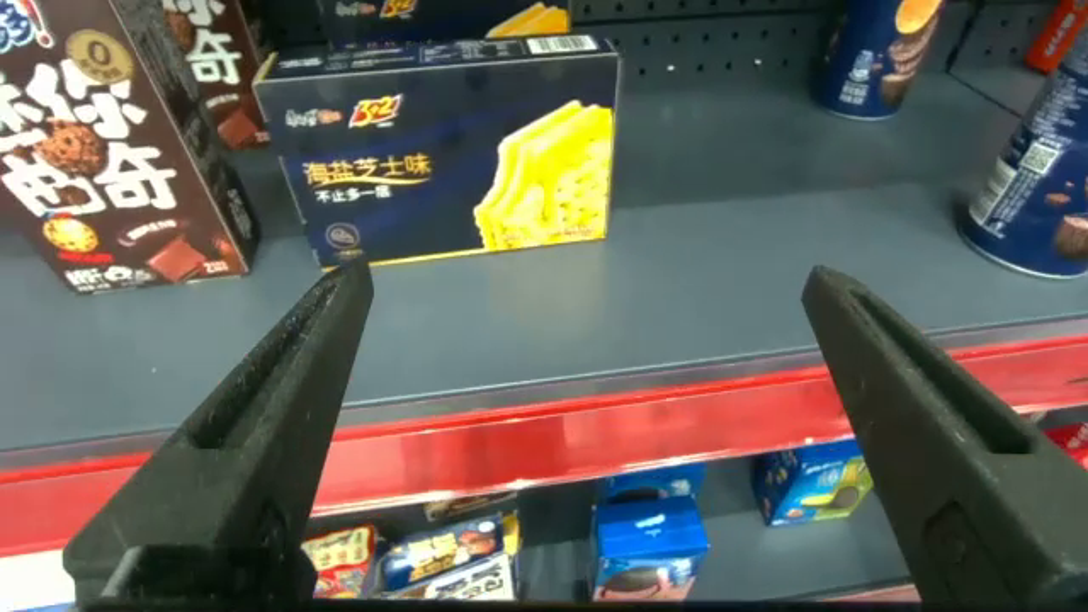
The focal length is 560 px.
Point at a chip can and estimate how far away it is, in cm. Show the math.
Position in the image: (881, 33)
Edge pixels: (831, 37), (919, 67)
Size in pixels = √((919 − 831)² + (67 − 37)²) = 93 px
True size ≈ 6.5 cm
Depth = focal length × true size / size in pixels = 560 × 6.5 / 93 = 39.1 cm
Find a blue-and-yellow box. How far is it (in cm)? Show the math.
Position in the image: (444, 138)
Edge pixels: (281, 161), (613, 139)
Size in pixels = √((613 − 281)² + (161 − 139)²) = 333 px
True size ≈ 14.6 cm
Depth = focal length × true size / size in pixels = 560 × 14.6 / 333 = 24.6 cm
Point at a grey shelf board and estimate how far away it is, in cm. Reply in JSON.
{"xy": [769, 187], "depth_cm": 34.4}
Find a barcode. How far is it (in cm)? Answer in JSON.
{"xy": [1003, 175], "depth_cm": 27.5}
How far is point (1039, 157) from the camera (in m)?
0.255
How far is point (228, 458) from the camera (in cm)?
7.6
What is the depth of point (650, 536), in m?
0.441
